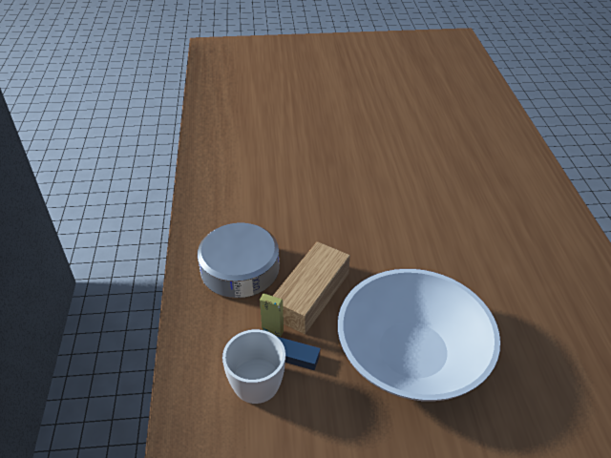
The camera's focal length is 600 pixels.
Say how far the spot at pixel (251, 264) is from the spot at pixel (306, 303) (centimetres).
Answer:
7.3 centimetres
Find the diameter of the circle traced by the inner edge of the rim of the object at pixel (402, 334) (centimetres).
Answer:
13.7 centimetres
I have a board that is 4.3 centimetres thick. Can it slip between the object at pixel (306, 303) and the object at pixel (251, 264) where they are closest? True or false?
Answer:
False
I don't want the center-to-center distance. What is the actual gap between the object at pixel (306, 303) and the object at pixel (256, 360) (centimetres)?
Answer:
4.3 centimetres
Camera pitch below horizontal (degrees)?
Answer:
44°
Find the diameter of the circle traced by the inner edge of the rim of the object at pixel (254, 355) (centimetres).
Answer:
4.9 centimetres
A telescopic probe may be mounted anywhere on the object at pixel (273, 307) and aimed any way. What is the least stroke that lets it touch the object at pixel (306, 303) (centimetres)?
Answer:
0.7 centimetres
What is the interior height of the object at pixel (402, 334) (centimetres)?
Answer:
3.3 centimetres
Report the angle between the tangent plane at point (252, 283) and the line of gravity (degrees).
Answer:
0°
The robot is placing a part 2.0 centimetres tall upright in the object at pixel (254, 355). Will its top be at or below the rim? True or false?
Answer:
True
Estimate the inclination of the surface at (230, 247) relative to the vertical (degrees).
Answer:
90°
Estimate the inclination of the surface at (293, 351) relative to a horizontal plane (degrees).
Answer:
0°
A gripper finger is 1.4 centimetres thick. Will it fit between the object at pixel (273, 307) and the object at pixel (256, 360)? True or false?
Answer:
True
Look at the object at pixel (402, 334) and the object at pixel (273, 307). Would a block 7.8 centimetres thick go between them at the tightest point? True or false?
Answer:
False
